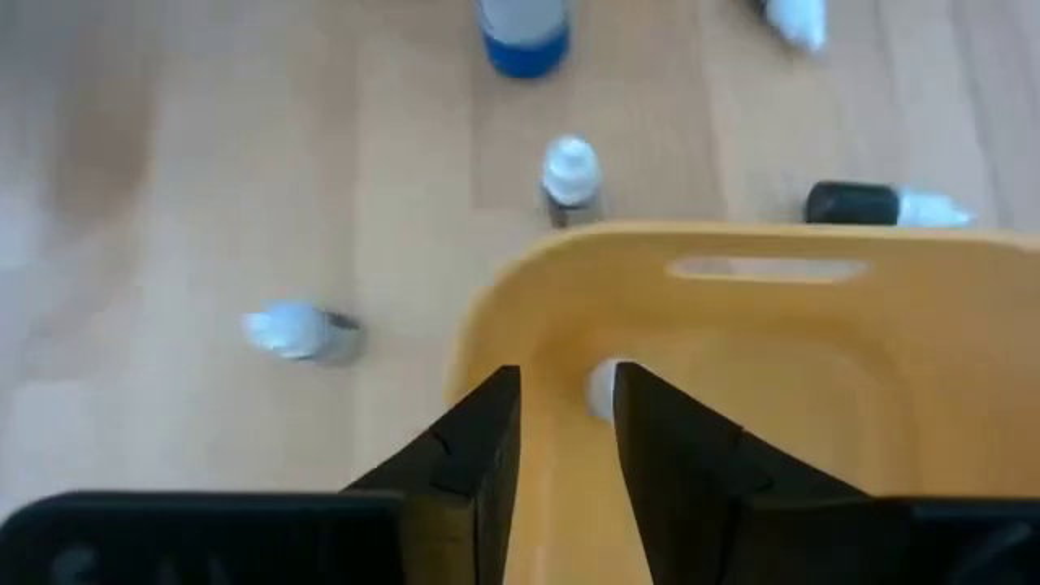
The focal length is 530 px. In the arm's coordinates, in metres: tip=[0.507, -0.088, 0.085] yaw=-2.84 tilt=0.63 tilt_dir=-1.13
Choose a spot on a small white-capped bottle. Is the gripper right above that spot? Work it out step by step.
Small white-capped bottle: at (600, 387)
Spot straight below the gripper: (578, 412)
Error right in the image ≈ 0.008 m
Error up in the image ≈ 0.008 m
Image right, in the arm's axes = (cos(yaw), sin(yaw)) = (cos(-2.84), sin(-2.84)) = (-0.955, -0.297)
Image up, in the arm's axes = (-sin(yaw), cos(yaw)) = (0.297, -0.955)
Move = error right × image right + error up × image up = 0.008 × (-0.955, -0.297) + 0.008 × (0.297, -0.955) = (-0.005, -0.010) m
Goal = tip + move = (0.507, -0.088) + (-0.005, -0.010) = (0.502, -0.098) m
Distance to move = √((-0.005)² + (-0.010)²) = 0.011 m
Lined up (within 0.02 m)? 0.011 < 0.02, so yes
